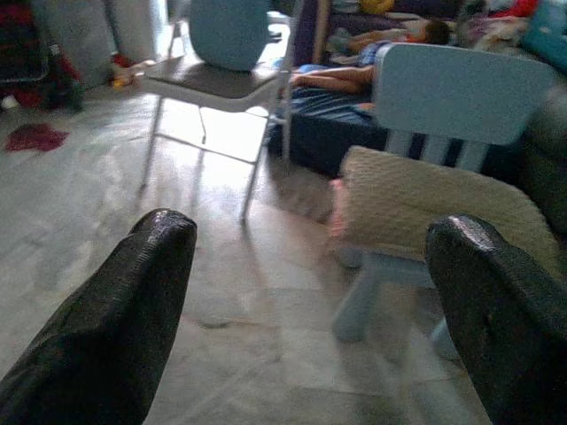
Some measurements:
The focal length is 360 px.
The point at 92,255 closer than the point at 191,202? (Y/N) Y
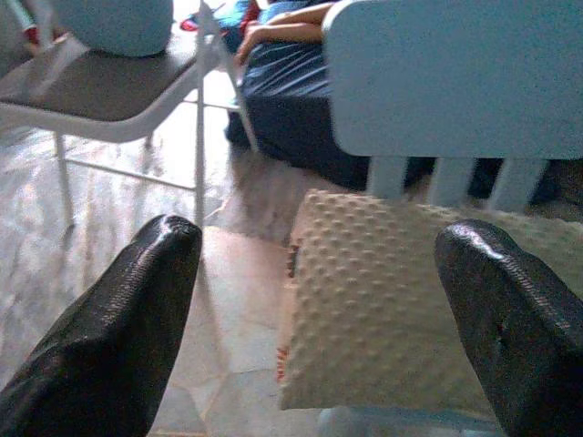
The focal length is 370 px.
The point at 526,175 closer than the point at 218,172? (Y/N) Y
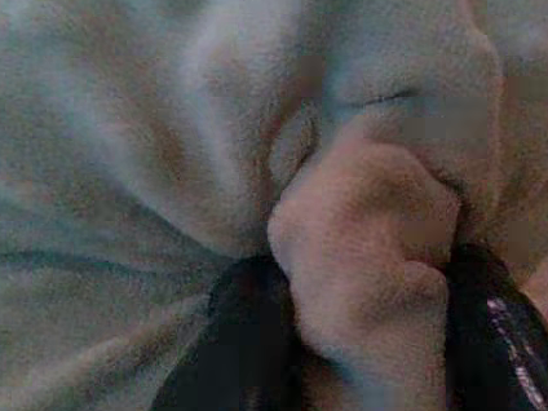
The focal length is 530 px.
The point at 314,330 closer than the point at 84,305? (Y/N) Y
